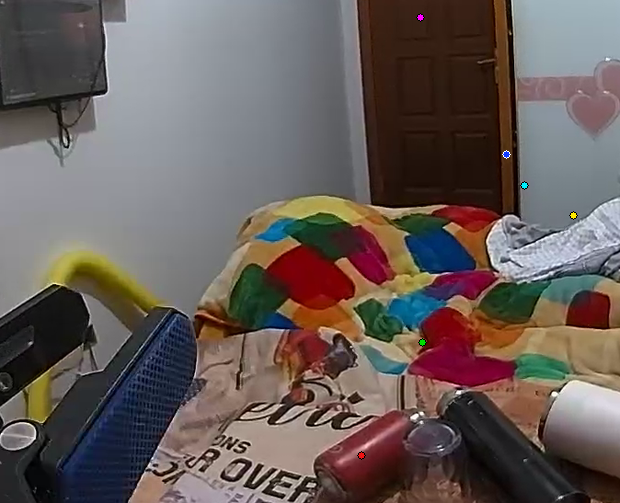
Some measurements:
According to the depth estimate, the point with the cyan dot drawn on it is 231 cm from the camera.
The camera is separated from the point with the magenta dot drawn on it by 286 cm.
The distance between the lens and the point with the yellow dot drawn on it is 224 cm.
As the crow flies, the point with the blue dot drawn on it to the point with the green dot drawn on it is 151 cm.
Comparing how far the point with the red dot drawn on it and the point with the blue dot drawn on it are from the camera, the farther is the point with the blue dot drawn on it.
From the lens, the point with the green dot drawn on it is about 103 cm away.
